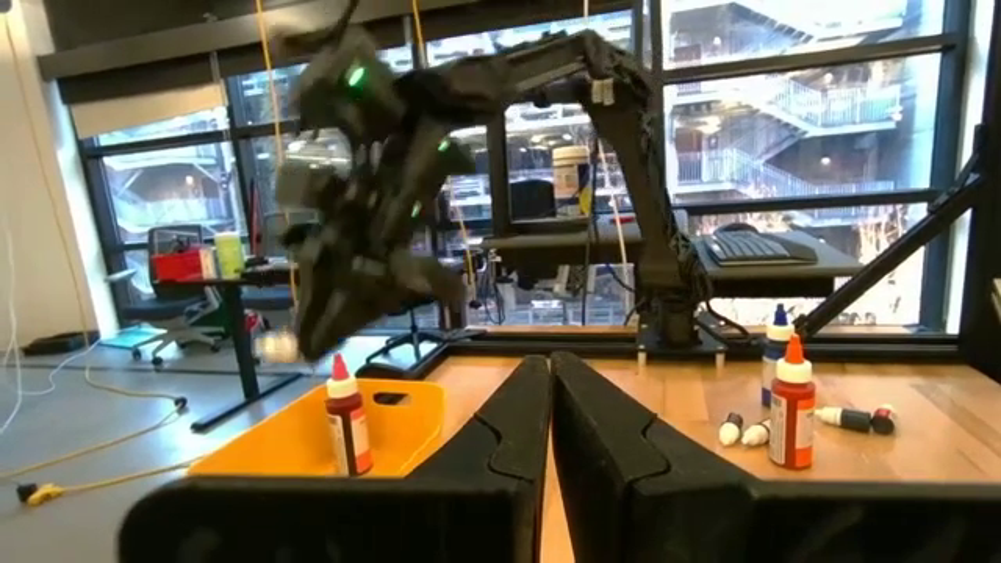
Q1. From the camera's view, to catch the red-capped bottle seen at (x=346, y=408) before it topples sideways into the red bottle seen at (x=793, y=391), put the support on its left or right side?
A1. right

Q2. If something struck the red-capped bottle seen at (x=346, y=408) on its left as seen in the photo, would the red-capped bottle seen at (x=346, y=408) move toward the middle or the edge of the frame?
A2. the middle

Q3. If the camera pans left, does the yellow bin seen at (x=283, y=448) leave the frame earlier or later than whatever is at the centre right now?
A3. later

